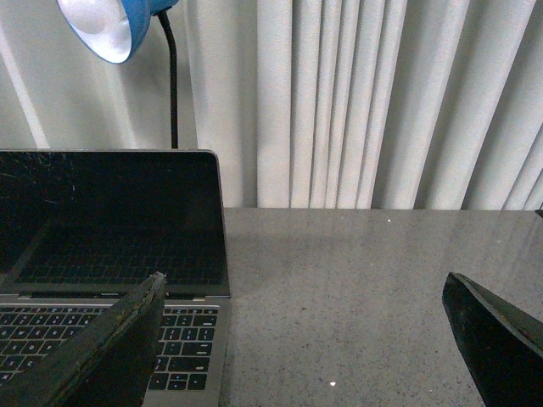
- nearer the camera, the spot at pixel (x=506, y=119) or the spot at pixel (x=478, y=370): spot at pixel (x=478, y=370)
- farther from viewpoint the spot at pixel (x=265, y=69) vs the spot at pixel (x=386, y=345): spot at pixel (x=265, y=69)
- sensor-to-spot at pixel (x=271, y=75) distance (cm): 49.5
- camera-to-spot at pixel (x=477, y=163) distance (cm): 61.2
